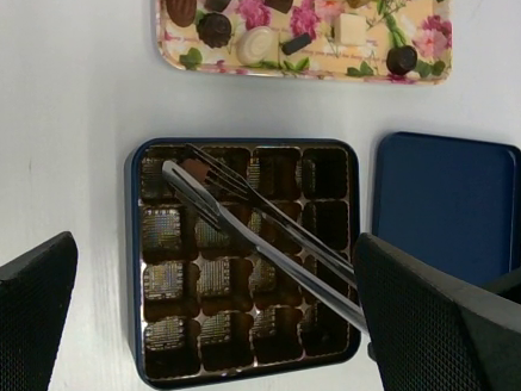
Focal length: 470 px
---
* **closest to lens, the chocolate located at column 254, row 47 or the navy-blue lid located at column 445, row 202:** the chocolate
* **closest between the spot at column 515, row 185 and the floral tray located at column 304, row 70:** the floral tray located at column 304, row 70
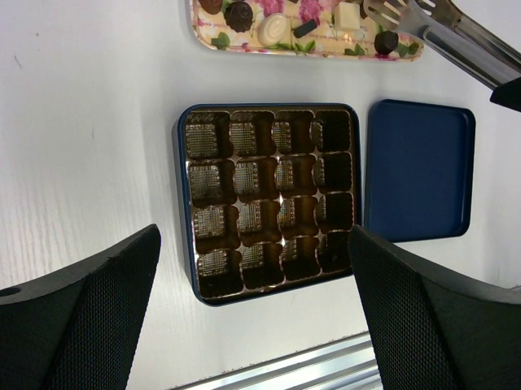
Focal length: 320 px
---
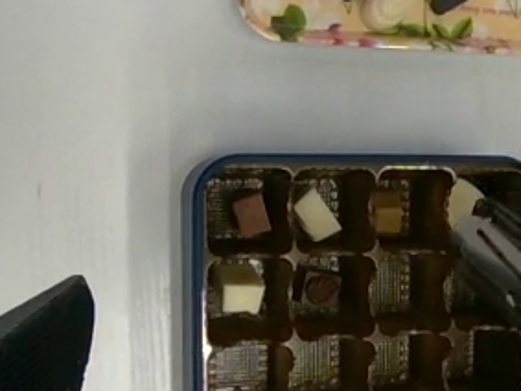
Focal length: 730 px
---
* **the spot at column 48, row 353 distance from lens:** 5.1 inches
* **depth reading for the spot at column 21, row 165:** 14.5 inches
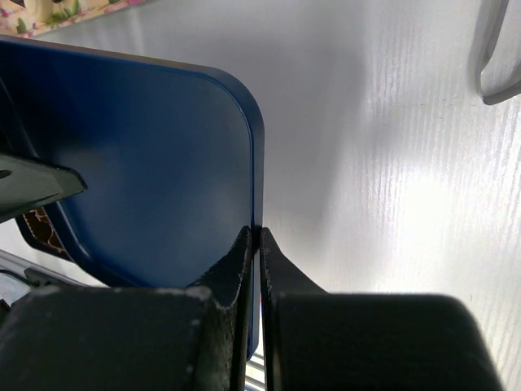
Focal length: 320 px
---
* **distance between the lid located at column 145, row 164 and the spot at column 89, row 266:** 5.7 inches
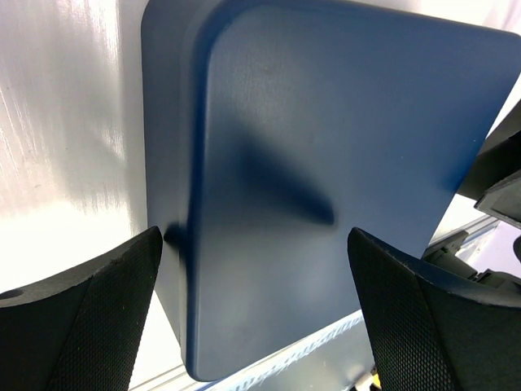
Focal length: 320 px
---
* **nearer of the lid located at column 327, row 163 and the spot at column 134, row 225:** the lid located at column 327, row 163
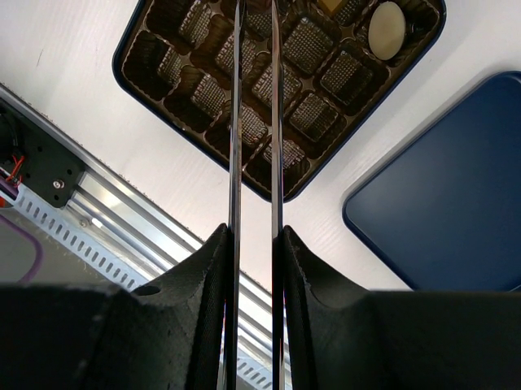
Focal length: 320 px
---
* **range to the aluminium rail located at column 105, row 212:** 14.4 inches
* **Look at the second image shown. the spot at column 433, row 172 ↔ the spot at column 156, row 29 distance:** 15.5 inches
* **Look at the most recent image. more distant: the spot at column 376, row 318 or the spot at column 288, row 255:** the spot at column 288, row 255
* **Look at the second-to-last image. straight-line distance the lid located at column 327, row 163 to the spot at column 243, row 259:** 2.1 inches
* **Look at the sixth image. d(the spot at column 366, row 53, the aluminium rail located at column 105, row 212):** 12.4 inches
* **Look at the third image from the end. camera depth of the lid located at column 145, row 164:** 7.3 inches
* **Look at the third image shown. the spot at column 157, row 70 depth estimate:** 15.0 inches
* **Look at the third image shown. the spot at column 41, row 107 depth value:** 14.6 inches
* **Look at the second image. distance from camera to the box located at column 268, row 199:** 12.6 inches
